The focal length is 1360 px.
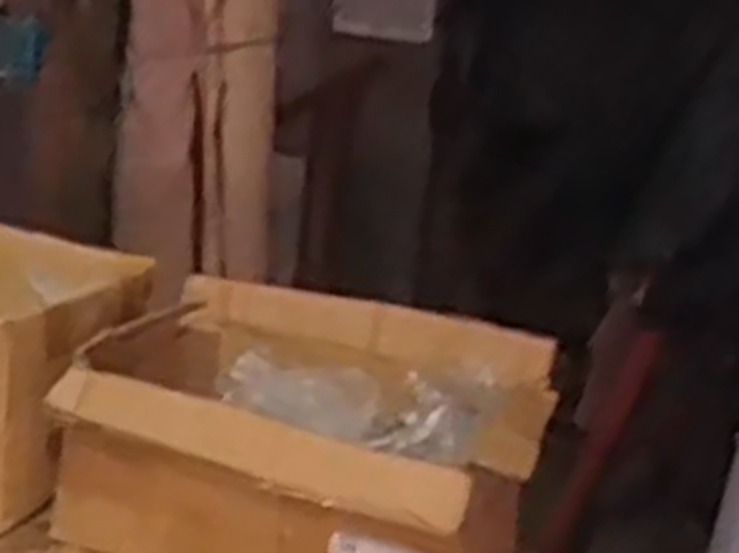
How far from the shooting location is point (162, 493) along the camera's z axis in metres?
1.385

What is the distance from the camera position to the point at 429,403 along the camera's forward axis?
144.7 cm

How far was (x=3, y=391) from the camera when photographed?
4.462 feet

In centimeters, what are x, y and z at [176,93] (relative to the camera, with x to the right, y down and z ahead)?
(-38.8, -36.2, 270.8)

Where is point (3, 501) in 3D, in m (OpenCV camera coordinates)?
(-0.388, 0.238, 1.395)

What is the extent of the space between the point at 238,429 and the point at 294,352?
0.350 meters

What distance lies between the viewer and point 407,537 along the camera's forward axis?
1.224m

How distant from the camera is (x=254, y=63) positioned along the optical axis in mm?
2858

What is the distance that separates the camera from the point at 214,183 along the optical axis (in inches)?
114.84

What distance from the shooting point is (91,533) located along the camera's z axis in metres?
1.412

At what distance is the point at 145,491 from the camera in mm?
1388

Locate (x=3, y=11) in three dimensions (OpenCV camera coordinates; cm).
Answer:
(-71.2, -51.4, 261.8)

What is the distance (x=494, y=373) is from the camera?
59.32 inches
